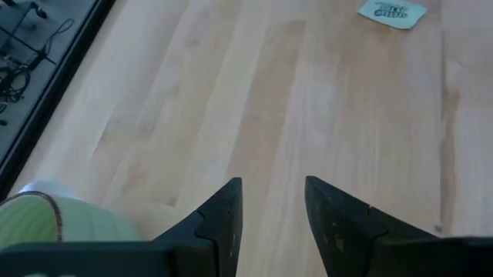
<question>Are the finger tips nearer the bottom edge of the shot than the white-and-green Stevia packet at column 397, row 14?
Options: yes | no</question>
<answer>yes</answer>
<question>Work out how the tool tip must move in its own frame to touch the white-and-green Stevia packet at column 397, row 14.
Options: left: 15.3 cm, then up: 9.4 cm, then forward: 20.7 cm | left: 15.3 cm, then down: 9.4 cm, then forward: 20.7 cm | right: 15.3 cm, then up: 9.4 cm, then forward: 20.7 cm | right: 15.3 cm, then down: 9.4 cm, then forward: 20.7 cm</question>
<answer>right: 15.3 cm, then up: 9.4 cm, then forward: 20.7 cm</answer>
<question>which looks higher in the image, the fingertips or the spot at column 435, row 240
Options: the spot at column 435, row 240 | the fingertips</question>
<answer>the fingertips</answer>
